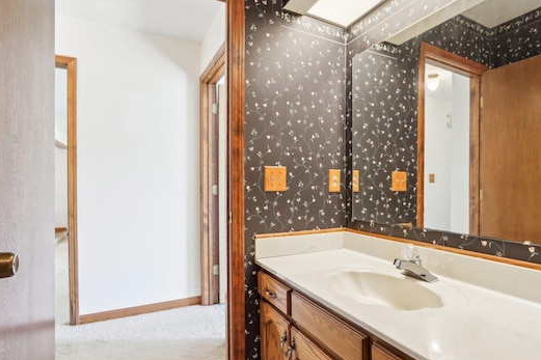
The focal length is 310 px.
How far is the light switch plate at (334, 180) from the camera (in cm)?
176.4
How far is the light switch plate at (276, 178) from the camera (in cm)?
158.0
